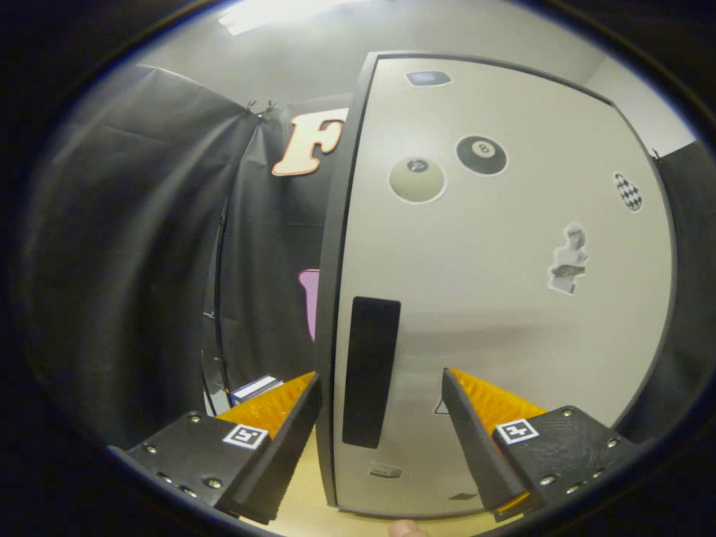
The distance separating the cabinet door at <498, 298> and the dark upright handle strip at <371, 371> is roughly 0.110 meters.
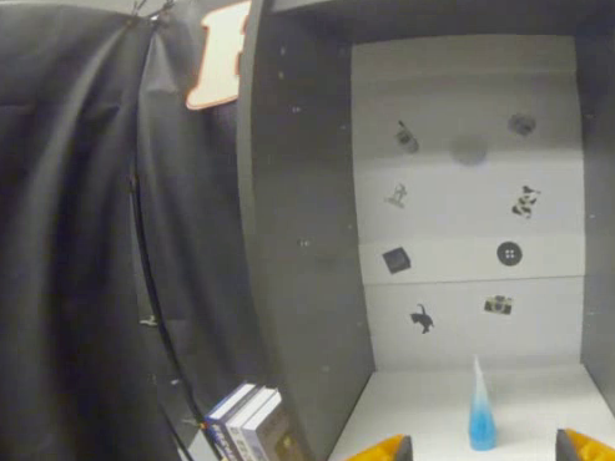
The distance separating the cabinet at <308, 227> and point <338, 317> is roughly 0.150 meters.
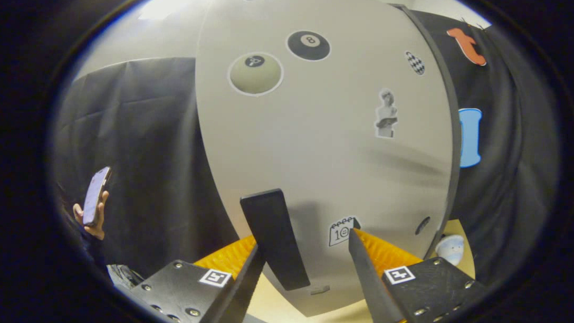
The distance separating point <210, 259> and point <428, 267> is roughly 0.127 meters.
